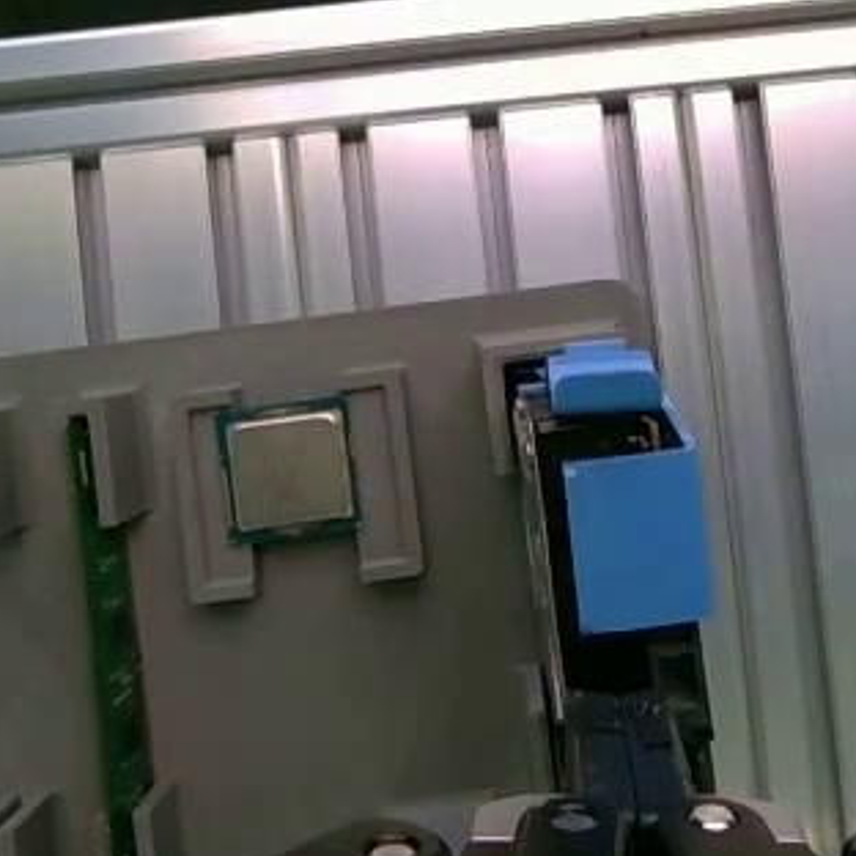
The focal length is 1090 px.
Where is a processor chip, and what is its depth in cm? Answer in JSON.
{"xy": [289, 467], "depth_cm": 29.7}
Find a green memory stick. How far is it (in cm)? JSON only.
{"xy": [116, 681], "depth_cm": 29.0}
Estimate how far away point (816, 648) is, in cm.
32.1
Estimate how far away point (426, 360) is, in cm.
31.3
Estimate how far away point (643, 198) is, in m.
0.325
